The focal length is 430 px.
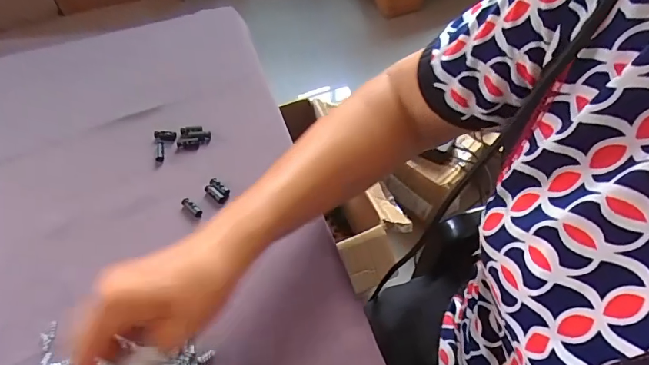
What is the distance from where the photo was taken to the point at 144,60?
678 mm

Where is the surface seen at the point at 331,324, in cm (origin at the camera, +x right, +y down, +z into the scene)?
(0.6, 12.3, 37.8)

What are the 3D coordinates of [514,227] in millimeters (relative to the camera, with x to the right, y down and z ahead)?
(120, 28, 275)

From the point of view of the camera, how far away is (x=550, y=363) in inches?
9.77

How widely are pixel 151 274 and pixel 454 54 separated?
25.7 cm

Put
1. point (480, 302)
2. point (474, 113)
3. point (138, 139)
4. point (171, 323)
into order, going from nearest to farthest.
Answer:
point (171, 323) < point (474, 113) < point (480, 302) < point (138, 139)

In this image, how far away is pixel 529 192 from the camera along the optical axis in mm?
276

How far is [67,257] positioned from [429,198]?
0.679 metres

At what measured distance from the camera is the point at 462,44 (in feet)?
1.010

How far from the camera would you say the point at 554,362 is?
9.69 inches

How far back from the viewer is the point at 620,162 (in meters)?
0.230

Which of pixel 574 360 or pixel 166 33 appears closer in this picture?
pixel 574 360

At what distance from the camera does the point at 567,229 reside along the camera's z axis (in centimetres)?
24.0

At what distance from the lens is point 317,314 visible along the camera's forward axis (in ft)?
1.256

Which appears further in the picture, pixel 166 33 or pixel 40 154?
pixel 166 33

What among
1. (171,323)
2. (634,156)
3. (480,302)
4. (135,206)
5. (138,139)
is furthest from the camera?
(138,139)

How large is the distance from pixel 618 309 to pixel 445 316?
241 millimetres

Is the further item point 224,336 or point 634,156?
point 224,336

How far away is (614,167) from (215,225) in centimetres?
24.6

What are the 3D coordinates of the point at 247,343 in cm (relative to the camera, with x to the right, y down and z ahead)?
(-6.4, 13.5, 36.5)

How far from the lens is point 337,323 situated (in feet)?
1.245

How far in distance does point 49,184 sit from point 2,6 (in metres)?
1.337

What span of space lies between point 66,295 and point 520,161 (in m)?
0.392
